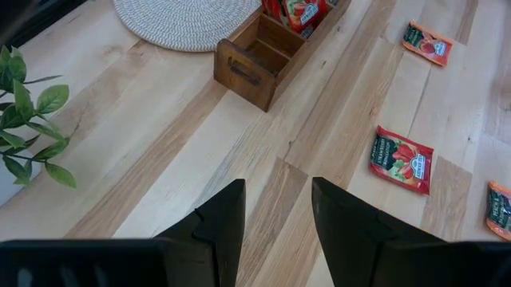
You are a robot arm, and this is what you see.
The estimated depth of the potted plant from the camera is 179 millimetres.
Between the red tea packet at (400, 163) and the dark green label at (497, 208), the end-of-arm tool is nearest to the red tea packet.
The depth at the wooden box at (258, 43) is 335 millimetres.
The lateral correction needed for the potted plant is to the left.
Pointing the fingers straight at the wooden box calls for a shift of 9 millimetres left and 66 millimetres up.
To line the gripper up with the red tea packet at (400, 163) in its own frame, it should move 158 millimetres right and 68 millimetres down.
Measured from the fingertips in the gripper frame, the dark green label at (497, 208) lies 271 millimetres right, 116 millimetres down and 161 millimetres forward.
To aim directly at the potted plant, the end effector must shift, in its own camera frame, up.
